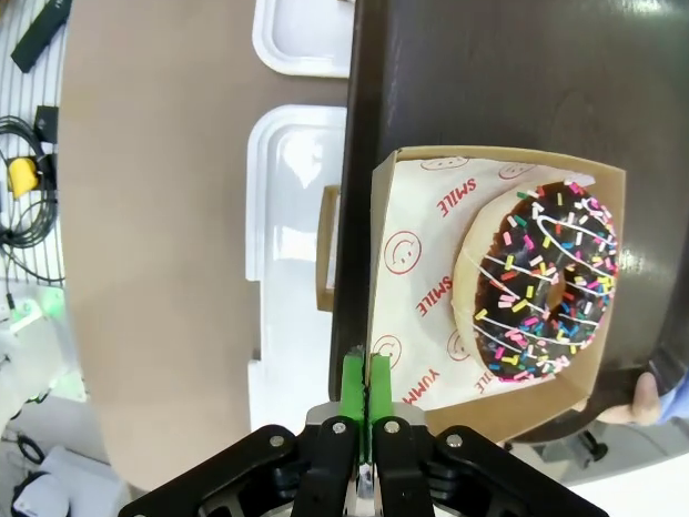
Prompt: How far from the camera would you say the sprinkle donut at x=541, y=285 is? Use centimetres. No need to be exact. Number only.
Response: 16

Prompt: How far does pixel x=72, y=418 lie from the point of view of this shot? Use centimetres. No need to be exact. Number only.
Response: 158

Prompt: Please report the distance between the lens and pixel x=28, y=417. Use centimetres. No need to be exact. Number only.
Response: 158

